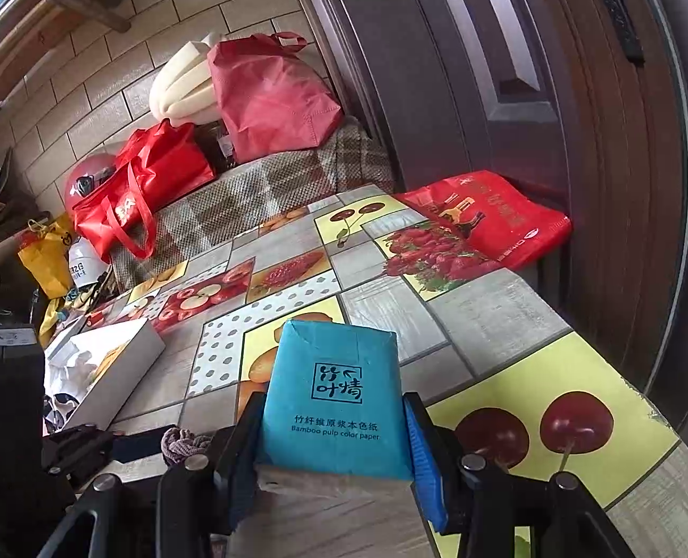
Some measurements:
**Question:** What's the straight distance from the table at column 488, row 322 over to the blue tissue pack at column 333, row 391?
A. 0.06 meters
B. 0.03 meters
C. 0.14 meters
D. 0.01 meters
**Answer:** C. 0.14 meters

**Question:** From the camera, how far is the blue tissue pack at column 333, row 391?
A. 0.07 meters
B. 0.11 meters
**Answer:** B. 0.11 meters

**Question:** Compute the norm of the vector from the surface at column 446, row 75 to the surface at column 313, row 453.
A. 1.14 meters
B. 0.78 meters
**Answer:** B. 0.78 meters

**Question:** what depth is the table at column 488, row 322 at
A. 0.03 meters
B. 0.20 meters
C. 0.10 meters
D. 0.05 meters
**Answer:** B. 0.20 meters

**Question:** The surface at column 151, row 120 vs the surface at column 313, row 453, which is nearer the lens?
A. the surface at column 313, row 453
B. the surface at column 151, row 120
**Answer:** A. the surface at column 313, row 453

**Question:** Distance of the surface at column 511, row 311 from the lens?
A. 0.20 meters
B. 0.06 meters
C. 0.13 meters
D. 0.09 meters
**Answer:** A. 0.20 meters

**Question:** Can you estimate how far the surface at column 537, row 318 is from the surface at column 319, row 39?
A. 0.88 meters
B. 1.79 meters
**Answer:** A. 0.88 meters

